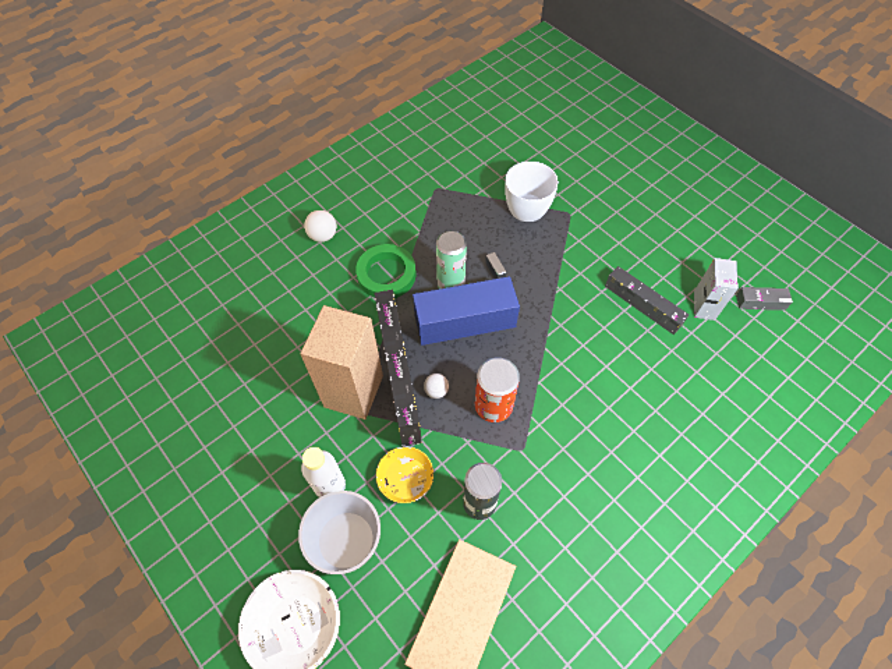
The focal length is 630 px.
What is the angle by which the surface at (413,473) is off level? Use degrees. 0
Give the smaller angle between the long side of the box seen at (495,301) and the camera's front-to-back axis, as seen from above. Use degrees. 78
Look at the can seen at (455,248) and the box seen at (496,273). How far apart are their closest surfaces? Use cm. 5.6
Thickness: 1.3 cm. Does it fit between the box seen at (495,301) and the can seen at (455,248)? Yes.
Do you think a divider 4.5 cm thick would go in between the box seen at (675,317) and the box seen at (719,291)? No.
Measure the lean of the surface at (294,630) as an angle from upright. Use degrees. 90
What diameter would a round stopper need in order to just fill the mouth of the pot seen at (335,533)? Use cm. 11.1
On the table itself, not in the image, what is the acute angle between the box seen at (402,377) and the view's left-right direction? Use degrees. 78
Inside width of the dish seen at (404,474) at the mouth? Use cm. 8.9
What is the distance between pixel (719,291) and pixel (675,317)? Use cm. 8.5
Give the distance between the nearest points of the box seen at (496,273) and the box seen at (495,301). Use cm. 3.8
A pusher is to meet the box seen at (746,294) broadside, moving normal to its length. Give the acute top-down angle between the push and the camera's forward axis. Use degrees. 2
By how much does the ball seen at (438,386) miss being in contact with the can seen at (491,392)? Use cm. 4.9
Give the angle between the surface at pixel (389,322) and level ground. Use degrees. 0
